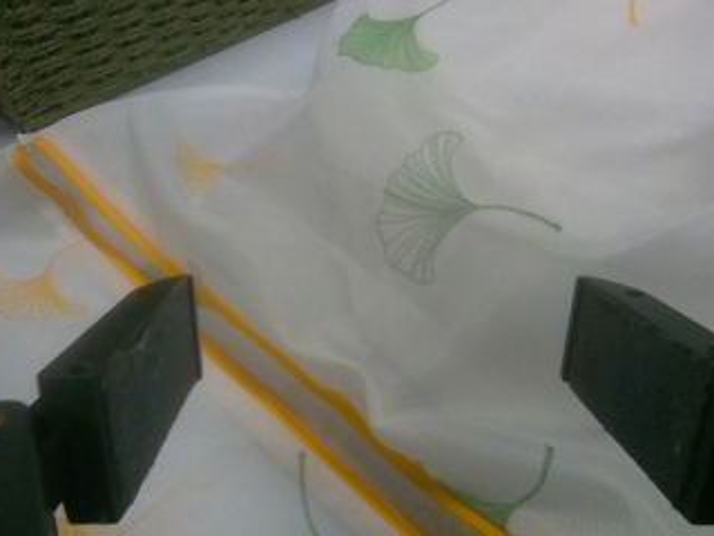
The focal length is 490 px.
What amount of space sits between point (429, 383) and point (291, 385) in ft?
0.178

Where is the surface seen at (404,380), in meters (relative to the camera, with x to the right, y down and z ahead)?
(0.019, 0.045, 0.192)

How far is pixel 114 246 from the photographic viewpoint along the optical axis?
0.756 ft

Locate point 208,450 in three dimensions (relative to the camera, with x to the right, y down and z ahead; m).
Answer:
(-0.053, 0.065, 0.171)

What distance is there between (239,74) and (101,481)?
1.065 feet

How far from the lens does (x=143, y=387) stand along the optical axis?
74mm

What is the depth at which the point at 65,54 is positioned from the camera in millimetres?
281

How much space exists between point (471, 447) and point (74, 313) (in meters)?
0.174

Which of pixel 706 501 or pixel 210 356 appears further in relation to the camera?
pixel 210 356

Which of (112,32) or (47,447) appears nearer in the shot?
(47,447)

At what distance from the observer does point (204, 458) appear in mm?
169

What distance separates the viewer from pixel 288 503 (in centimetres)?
16.0

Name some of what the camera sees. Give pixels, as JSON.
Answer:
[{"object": "zipper", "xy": [157, 269]}]

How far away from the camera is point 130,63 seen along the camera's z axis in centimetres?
31.2

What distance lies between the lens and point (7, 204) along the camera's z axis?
0.246 metres

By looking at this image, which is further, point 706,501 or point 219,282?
point 219,282

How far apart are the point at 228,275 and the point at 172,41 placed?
0.676 feet

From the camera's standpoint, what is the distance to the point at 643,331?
80 millimetres
